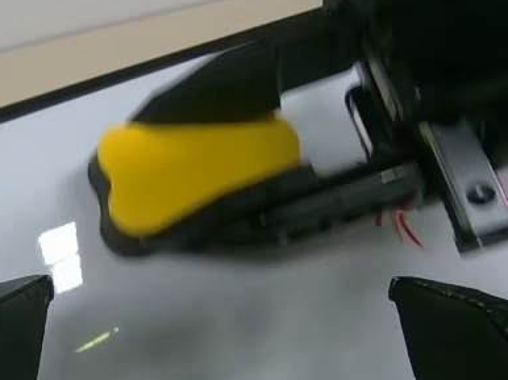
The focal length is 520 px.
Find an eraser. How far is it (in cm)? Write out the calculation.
Position in the image: (195, 168)
Endpoints: (97, 197), (299, 151)
Apparent size = sqrt((299 - 97)**2 + (197 - 151)**2) = 207 px
True size ~ 5.8 cm
Distance = focal length * true size / apparent size = 520 * 5.8 / 207 = 14.6 cm
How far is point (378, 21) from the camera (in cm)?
12.5
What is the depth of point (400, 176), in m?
0.13
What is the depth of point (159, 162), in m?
0.14
